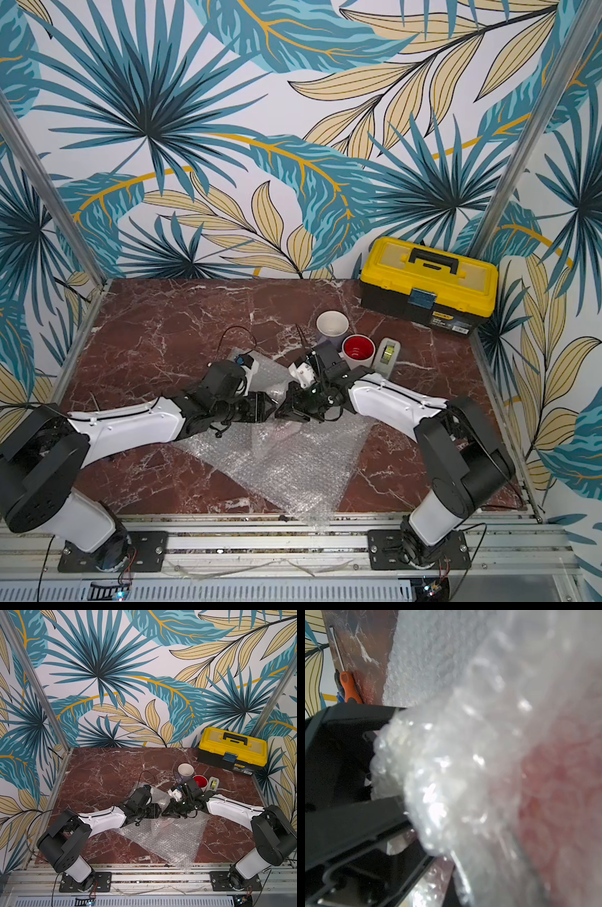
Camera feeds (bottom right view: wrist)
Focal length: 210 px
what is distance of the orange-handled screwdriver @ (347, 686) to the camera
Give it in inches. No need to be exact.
Roughly 16 inches from the viewpoint.
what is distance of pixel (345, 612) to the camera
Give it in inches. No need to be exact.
Roughly 14 inches from the viewpoint.
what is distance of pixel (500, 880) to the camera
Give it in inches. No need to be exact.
Roughly 3 inches from the viewpoint.
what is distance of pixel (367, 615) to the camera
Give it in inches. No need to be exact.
Roughly 11 inches from the viewpoint.
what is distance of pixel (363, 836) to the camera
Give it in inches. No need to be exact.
Roughly 3 inches from the viewpoint.
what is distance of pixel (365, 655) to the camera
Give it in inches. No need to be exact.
Roughly 13 inches from the viewpoint.
